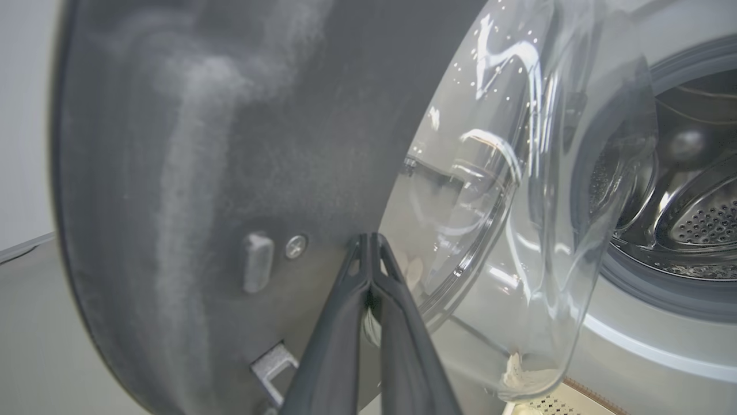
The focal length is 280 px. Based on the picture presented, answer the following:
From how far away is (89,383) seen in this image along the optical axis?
438 millimetres

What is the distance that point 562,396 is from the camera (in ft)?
1.45

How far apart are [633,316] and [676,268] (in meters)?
0.09

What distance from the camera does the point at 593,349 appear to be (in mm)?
428

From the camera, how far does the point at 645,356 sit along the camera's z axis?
0.38 metres

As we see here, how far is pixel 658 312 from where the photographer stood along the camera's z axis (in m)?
0.37

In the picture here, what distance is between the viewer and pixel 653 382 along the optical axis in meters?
0.38

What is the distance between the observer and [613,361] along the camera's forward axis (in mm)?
413

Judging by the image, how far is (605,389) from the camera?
1.420 feet

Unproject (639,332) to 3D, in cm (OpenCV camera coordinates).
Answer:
(39.5, 19.1, 39.4)

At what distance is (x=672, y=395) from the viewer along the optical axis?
0.37 metres

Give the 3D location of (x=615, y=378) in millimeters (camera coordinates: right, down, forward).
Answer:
(383, 275, 419)

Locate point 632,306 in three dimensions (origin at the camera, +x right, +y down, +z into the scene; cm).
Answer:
(38.2, 15.3, 39.4)
